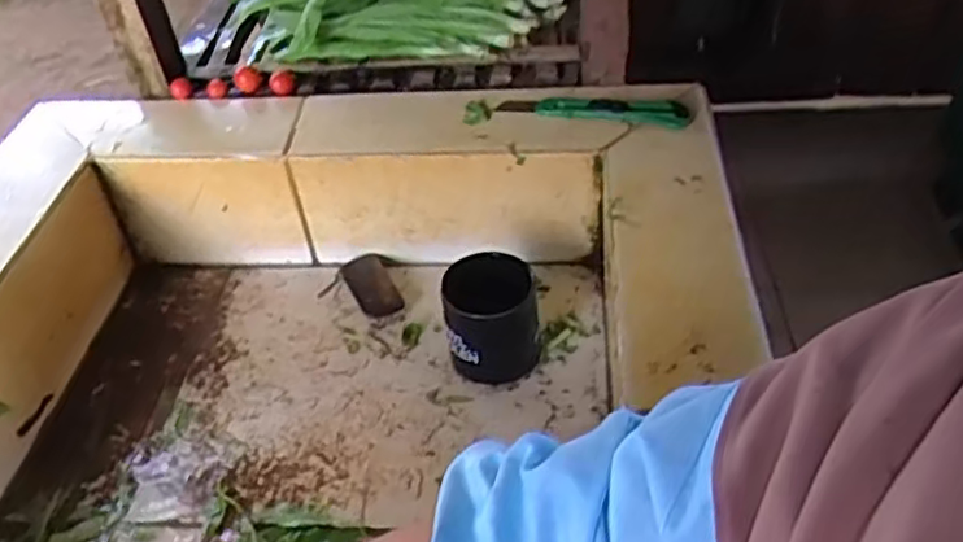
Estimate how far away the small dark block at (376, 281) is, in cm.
86.0
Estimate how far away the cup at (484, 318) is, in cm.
76.0
